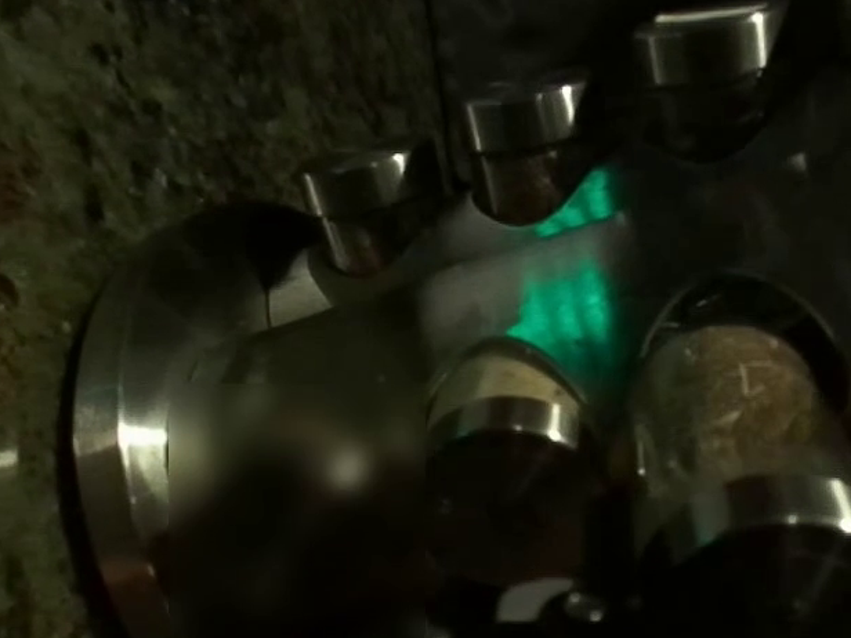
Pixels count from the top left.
To touch the silver-lidded bottle at <375, 189> and then the silver cap at <699, 44>, should the gripper travel to the right or left?
Answer: right
Would sliding the silver-lidded bottle at <375, 189> rightward in the image start closing the horizontal gap to the silver cap at <699, 44>?
Answer: yes
Viewing this photo on a small screen that starts at the top and scrolls down, which of the silver cap at <699, 44> or the silver-lidded bottle at <375, 189> comes into view last?
Answer: the silver-lidded bottle
